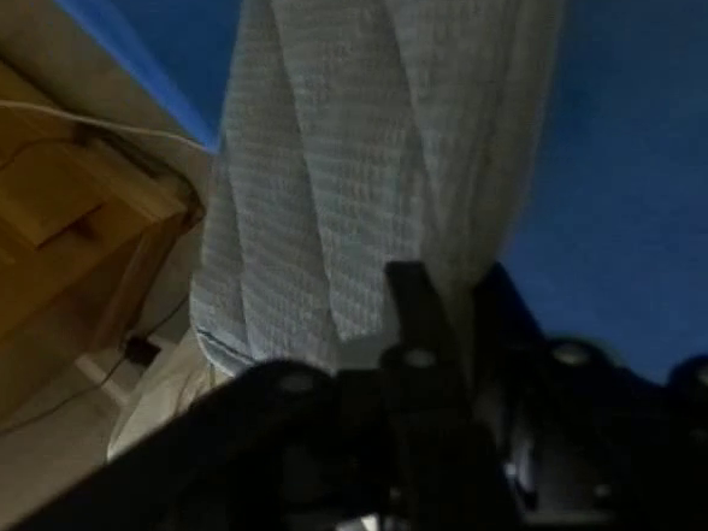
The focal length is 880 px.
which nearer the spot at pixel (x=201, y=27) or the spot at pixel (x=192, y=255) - the spot at pixel (x=201, y=27)
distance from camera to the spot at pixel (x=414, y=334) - 14.0 centimetres
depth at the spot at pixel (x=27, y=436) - 159.9 centimetres
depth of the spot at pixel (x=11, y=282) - 128.9 centimetres
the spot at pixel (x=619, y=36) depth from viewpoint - 33.2 centimetres
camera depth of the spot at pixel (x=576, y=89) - 34.8 centimetres
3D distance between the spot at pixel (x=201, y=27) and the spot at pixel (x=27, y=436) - 138.9 centimetres
